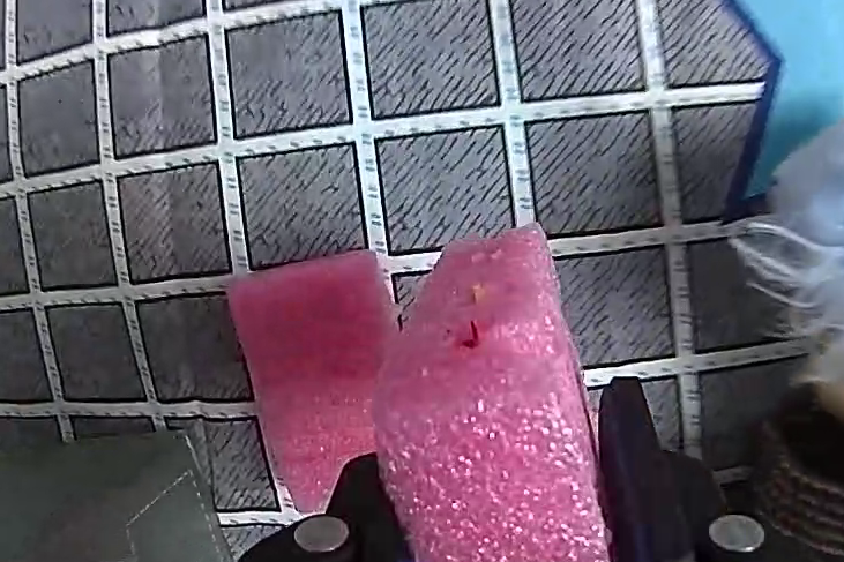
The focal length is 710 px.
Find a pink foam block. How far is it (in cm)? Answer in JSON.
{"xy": [482, 405], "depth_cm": 7.5}
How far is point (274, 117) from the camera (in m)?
0.197
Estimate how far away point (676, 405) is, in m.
0.205
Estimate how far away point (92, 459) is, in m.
0.188
